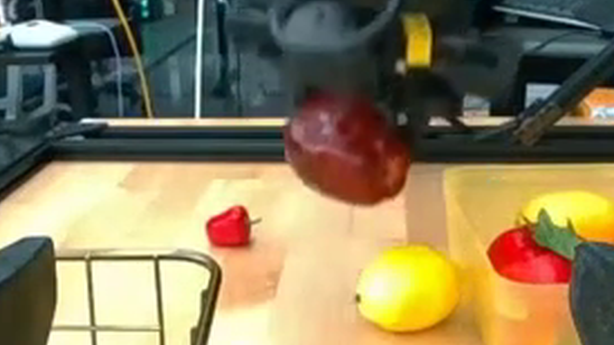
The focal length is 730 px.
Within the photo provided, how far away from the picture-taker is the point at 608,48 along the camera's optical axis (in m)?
0.738

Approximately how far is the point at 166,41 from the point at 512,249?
10.479 feet

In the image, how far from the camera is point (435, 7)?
358mm

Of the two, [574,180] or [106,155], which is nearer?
[574,180]

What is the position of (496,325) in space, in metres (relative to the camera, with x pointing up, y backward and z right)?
(-0.081, -0.396, 0.099)

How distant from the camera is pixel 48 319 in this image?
3.99 inches

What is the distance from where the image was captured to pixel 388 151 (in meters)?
0.438

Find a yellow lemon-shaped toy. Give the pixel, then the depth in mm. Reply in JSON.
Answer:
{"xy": [404, 287], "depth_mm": 452}

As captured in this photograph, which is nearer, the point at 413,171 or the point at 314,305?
the point at 314,305

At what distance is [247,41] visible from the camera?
1.468 feet

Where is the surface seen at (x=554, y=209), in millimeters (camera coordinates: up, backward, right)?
(-24, -500, 165)

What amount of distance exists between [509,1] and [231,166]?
686mm

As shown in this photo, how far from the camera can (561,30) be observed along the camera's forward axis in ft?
3.683

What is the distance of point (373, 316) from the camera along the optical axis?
458mm

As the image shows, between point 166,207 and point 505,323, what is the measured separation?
0.366 m

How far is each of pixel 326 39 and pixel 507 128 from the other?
453mm

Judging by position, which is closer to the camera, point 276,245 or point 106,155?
point 276,245

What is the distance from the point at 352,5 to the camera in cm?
35.4
